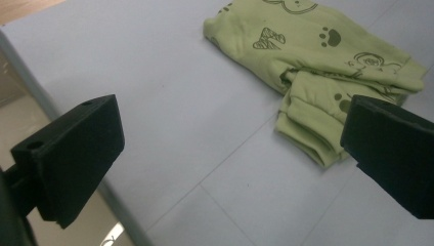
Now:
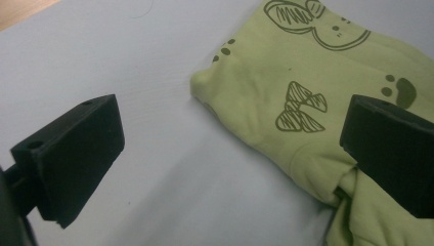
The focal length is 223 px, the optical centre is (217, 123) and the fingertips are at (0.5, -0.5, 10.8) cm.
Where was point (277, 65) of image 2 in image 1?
[257, 18]
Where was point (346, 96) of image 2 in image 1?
[297, 37]
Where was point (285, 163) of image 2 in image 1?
[256, 68]
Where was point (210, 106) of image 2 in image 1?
[215, 38]
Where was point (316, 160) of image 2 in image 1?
[273, 61]
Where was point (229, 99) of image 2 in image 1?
[226, 35]
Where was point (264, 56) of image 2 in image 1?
[249, 13]
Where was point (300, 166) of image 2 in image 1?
[264, 66]
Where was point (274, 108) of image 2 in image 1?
[253, 39]
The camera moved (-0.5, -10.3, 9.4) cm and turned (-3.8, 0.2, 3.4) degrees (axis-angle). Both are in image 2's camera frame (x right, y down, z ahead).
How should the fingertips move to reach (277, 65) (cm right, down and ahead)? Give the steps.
In image 1: (257, 18)
Lens distortion: small
Without the rotation = (257, 18) rotated by (3.8, -0.2, -3.4) degrees = (251, -3)
Shift in y = -3 - 65 = -68 px
Pixels from centre = -3 - 123 = -126 px
Depth = (focal length · move down - pixels from centre · move ahead) / shift = (223 · (-10.3) - (-126) · 9.4) / (-68) = (-2296.9 - (-1184.4)) / (-68) = -1112.5 / (-68) = 16.4 cm
Right of the camera = (x - centre x) · depth / focal length = (277 - 217) · 16.4 / 223 = 4.4 cm
Down from the camera = (y - centre y) · depth / focal length = (65 - 123) · 16.4 / 223 = -4.3 cm
Offset = (right, down, depth) - fingertips = (4.4, -4.3, 16.4) - (0.5, -0.5, 10.8) = (3.9, -3.8, 5.6) cm
Between the fingers? no
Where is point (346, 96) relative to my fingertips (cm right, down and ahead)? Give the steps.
In image 1: (297, 37)
Lens distortion: small
Without the rotation = (297, 37) rotated by (3.8, -0.2, -3.4) degrees = (293, 15)
Shift in y = 15 - 96 = -81 px
Pixels from centre = 15 - 123 = -108 px
Depth = (focal length · move down - pixels from centre · move ahead) / shift = (223 · (-10.3) - (-108) · 9.4) / (-81) = (-2296.9 - (-1015.2)) / (-81) = -1281.7 / (-81) = 15.8 cm
Right of the camera ≈ 9.3 cm
Down from the camera ≈ -1.9 cm
Offset = (right, down, depth) - fingertips = (9.3, -1.9, 15.8) - (0.5, -0.5, 10.8) = (8.8, -1.4, 5.0) cm
Between the fingers? no
